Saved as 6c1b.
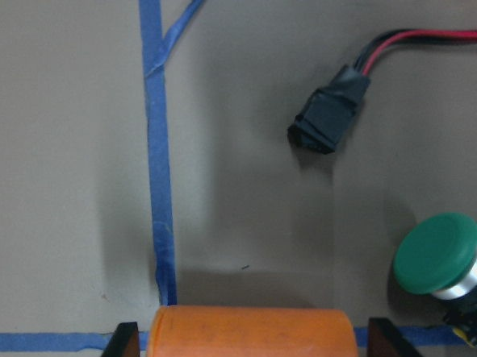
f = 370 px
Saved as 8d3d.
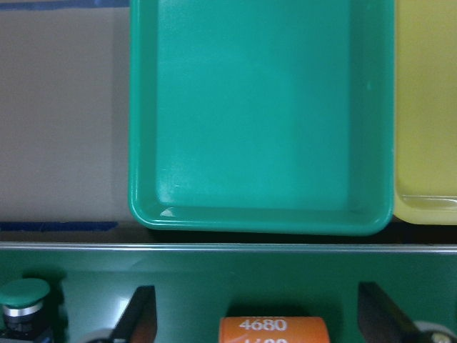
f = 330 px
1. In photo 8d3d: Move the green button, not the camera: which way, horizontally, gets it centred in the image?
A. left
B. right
B.
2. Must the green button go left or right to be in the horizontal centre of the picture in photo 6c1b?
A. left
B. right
A.
